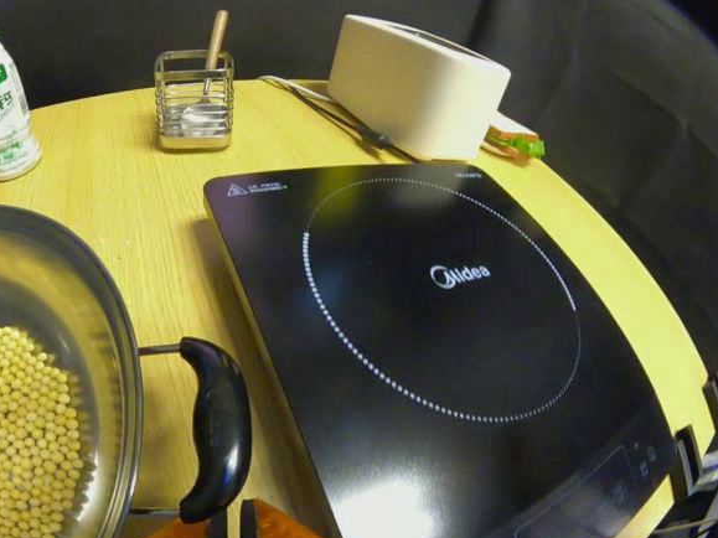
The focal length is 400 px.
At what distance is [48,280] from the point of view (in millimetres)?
167

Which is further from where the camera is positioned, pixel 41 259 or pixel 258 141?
pixel 258 141

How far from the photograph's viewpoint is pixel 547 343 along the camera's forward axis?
0.23 metres

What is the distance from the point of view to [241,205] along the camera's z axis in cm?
23.7

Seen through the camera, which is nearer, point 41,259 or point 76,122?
point 41,259

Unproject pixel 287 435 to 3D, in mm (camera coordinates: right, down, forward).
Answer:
(-34, 100, 192)

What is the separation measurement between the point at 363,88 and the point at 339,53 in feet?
0.28

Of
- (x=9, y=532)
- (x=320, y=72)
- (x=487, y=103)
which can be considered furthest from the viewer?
(x=320, y=72)

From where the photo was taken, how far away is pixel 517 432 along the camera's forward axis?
18.1 cm

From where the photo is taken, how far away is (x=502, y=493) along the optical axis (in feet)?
0.51

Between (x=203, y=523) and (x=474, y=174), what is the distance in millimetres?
360

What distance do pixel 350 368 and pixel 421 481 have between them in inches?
2.67

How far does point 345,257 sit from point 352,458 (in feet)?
0.41

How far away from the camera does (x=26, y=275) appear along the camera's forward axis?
16.8 cm

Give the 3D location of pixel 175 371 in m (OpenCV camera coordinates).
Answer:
(-0.101, 0.065, 0.197)

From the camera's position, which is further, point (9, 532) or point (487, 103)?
point (487, 103)

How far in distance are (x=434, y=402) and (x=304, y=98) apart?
1.581 feet

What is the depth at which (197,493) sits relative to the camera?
0.09m

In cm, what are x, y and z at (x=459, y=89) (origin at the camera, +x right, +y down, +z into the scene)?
(11.8, -20.8, 36.5)

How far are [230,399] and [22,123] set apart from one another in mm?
373

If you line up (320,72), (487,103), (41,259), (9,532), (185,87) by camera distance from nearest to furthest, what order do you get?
(9,532) → (41,259) → (185,87) → (487,103) → (320,72)

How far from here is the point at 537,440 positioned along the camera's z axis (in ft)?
0.59

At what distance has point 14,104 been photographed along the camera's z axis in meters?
0.23
